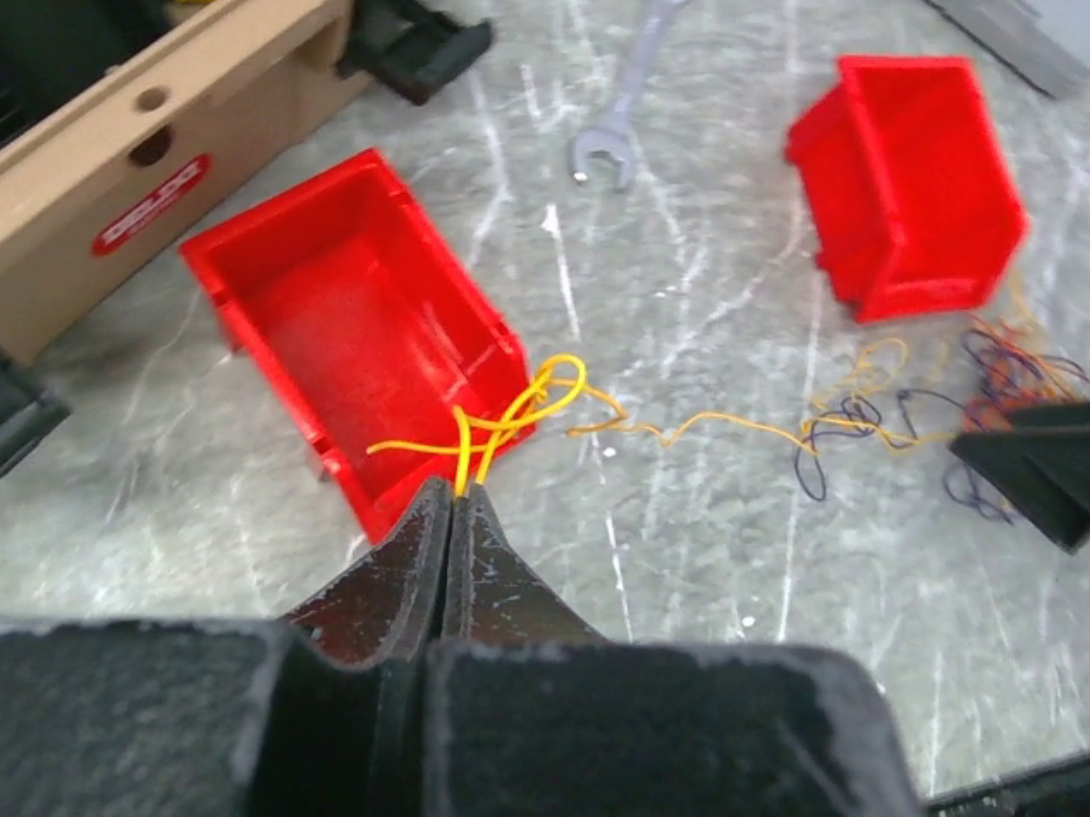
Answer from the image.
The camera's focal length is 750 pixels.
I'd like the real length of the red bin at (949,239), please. That's around 7.4 inches.
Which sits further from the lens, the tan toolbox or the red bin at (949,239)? It would be the red bin.
